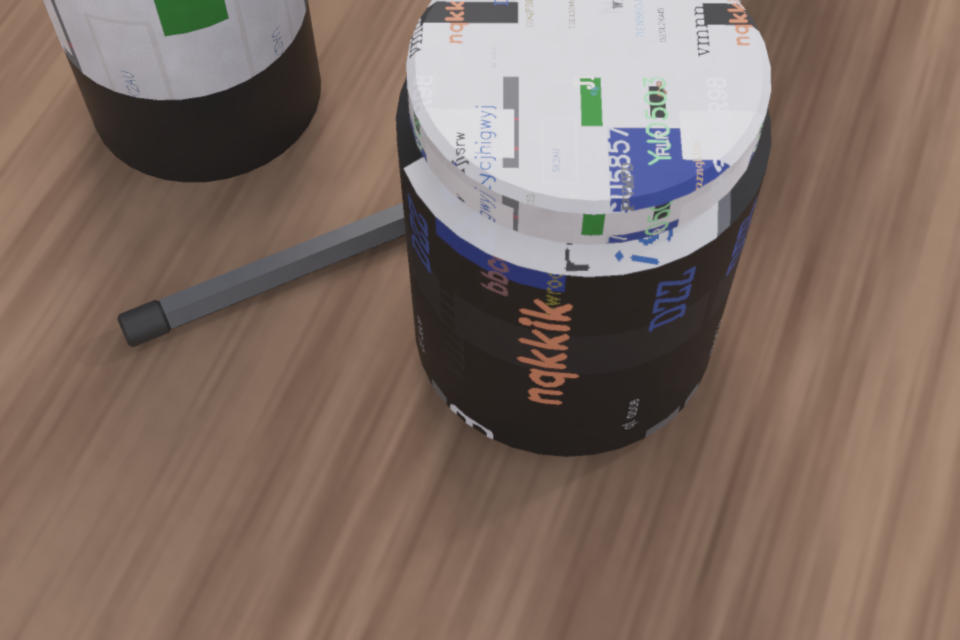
Comparing how far the jar near x=577, y=207 and the pencil near x=260, y=276 are from the camera, the nearer is the jar.
The distance from the camera to the point at x=343, y=598 is 0.34 m.
Between the point at x=190, y=101 and the point at x=742, y=44, the one lying at greater depth is the point at x=190, y=101.
Relative to the camera, the point at x=194, y=111 is deeper than the point at x=443, y=87 by 0.10 m.
The distance between the lens and the point at x=493, y=345 is 0.31 m.
The estimated depth of the point at x=776, y=129 from the camera is 0.42 m.
The Euclidean distance from the jar near x=577, y=207 to the point at x=776, y=129 measures 0.18 m.
